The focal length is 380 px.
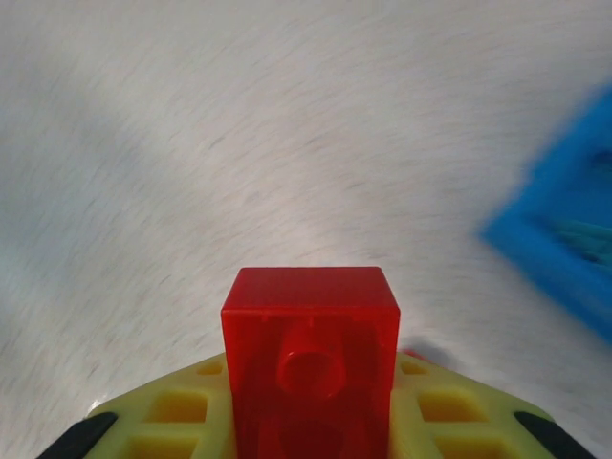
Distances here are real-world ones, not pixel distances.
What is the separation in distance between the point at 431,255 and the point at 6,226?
0.353 meters

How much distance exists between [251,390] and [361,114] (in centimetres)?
29.2

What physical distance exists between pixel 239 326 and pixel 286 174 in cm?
25.1

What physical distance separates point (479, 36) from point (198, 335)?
0.356m

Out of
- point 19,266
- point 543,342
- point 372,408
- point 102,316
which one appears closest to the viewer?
point 372,408

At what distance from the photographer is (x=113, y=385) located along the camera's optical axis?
265 millimetres

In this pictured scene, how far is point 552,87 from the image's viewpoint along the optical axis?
12.46 inches

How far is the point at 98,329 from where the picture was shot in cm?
27.9

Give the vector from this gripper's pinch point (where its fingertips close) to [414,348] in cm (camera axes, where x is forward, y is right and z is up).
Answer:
(16.3, 7.2, -4.4)

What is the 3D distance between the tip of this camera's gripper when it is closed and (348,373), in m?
0.026

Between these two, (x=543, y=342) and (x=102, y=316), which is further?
(x=102, y=316)

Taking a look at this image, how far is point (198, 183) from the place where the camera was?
0.315m

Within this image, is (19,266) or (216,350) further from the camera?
(19,266)

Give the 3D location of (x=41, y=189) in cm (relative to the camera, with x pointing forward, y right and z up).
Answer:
(32.6, -23.4, 3.8)

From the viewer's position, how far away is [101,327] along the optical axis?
28.0 centimetres

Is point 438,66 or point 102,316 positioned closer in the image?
point 102,316

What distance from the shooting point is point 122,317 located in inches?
11.06

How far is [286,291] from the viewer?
0.073 meters

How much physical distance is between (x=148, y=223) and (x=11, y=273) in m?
0.118

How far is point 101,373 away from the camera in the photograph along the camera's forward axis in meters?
0.268

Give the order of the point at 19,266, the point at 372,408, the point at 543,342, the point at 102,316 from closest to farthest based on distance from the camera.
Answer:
the point at 372,408 < the point at 543,342 < the point at 102,316 < the point at 19,266

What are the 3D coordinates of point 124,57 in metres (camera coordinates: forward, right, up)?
(0.371, -0.183, 0.175)

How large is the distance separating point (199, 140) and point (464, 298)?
252mm

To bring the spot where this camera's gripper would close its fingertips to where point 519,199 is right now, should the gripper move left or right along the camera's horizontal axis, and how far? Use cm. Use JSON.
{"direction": "right", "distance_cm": 11.8}

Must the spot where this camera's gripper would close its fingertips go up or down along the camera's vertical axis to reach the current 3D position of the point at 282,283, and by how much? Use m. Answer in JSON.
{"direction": "up", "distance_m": 0.024}

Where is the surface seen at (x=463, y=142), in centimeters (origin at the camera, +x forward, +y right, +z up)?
(30.6, 12.8, 7.5)

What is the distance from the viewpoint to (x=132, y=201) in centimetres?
31.4
